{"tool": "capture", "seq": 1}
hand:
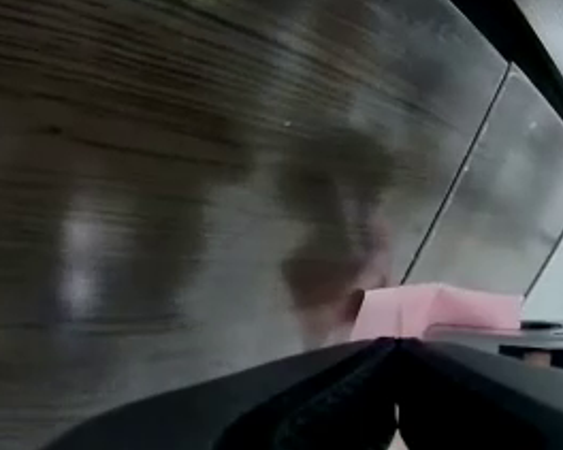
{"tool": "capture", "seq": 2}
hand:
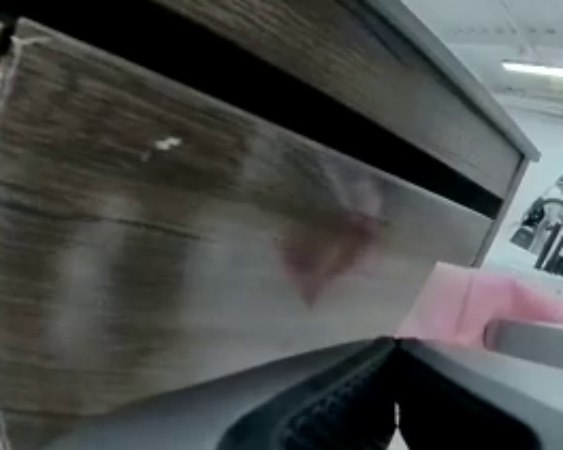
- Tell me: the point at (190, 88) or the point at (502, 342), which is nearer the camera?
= point at (190, 88)
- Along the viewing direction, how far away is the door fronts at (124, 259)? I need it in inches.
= 6.2
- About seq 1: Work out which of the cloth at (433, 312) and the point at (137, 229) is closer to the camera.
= point at (137, 229)
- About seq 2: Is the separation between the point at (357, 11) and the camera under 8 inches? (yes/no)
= Yes
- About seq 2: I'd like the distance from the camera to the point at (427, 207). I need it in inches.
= 8.9
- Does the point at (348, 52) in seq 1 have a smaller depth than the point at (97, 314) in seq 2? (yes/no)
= Yes
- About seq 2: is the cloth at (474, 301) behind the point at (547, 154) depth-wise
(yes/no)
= No
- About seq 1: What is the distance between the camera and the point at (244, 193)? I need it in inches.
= 5.5
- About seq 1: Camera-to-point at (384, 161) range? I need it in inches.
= 6.3
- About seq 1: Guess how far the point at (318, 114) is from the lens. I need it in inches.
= 5.2
